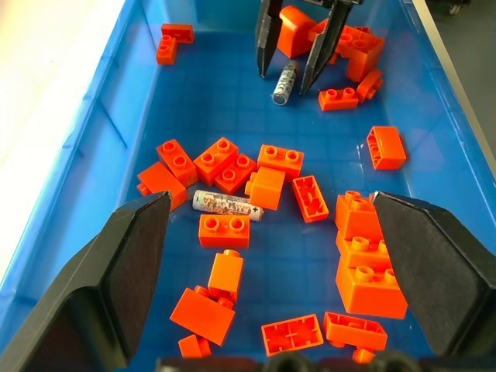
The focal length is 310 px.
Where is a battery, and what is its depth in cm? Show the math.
Position in the image: (211, 201)
Endpoints: (193, 198), (263, 212)
Apparent size = √((263 − 193)² + (212 − 198)²) = 71 px
Actual size ≈ 4.5 cm
Distance from the camera = focal length × actual size ÷ apparent size = 310 × 4.5 ÷ 71 = 19.6 cm
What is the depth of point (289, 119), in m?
0.243
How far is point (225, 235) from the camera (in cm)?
17.7
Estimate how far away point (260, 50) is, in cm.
25.2
